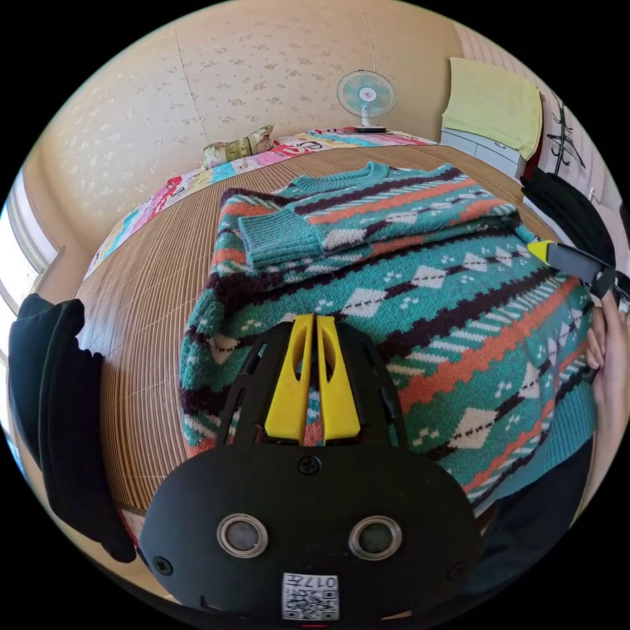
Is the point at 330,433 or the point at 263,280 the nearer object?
the point at 330,433

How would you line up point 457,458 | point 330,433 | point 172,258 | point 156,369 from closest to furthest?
point 330,433 < point 457,458 < point 156,369 < point 172,258

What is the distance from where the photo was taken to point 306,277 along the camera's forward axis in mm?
187

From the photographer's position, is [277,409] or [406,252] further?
[406,252]

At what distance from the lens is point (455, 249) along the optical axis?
0.635 ft

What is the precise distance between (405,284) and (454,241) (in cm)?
12.6

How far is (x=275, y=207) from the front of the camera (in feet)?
0.856

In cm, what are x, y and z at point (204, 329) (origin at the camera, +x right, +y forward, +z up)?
(-10.5, 15.1, -0.7)

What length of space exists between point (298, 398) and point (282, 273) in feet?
0.457

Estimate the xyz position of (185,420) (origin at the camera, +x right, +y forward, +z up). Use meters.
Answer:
(-0.111, 0.117, -0.083)

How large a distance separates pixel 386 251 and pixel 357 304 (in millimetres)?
82

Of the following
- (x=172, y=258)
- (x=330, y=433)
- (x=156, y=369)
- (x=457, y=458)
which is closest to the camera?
(x=330, y=433)

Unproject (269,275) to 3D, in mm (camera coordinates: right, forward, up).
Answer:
(-51, 182, 46)

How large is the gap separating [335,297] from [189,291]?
0.198m

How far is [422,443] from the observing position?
10.1 centimetres

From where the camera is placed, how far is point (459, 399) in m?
0.111

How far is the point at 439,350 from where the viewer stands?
136 mm

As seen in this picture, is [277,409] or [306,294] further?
[306,294]

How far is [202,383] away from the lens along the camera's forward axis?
0.136 meters

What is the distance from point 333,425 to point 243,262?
0.183 metres

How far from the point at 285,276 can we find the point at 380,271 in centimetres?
10.0

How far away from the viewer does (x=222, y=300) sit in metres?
0.169

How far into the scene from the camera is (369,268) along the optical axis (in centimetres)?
19.2
